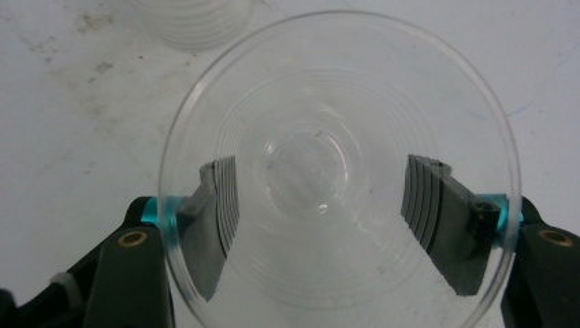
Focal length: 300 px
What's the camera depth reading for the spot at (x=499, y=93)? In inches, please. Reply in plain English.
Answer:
The camera sees the spot at (x=499, y=93) at a depth of 7.2 inches.
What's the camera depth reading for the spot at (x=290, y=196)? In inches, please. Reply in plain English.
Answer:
The camera sees the spot at (x=290, y=196) at a depth of 5.9 inches.
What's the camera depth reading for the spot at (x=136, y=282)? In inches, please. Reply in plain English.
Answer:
The camera sees the spot at (x=136, y=282) at a depth of 2.1 inches.
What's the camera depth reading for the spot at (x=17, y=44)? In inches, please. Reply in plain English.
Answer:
The camera sees the spot at (x=17, y=44) at a depth of 6.6 inches.
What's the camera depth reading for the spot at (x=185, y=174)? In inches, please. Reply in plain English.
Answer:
The camera sees the spot at (x=185, y=174) at a depth of 5.8 inches.
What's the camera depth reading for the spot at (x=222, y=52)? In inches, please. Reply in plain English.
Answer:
The camera sees the spot at (x=222, y=52) at a depth of 6.8 inches.
